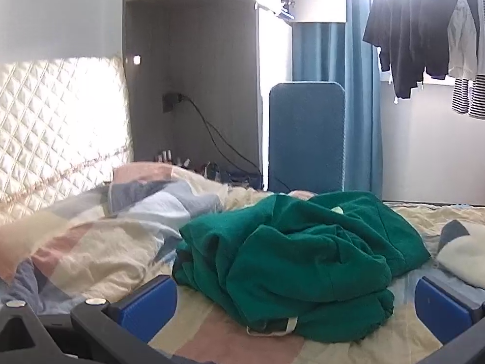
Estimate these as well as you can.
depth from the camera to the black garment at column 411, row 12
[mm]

approx. 1536 mm

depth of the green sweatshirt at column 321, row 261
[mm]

approx. 638 mm

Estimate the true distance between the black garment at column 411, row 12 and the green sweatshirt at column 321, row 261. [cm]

approx. 141 cm

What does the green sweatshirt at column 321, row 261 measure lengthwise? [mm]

approx. 564 mm

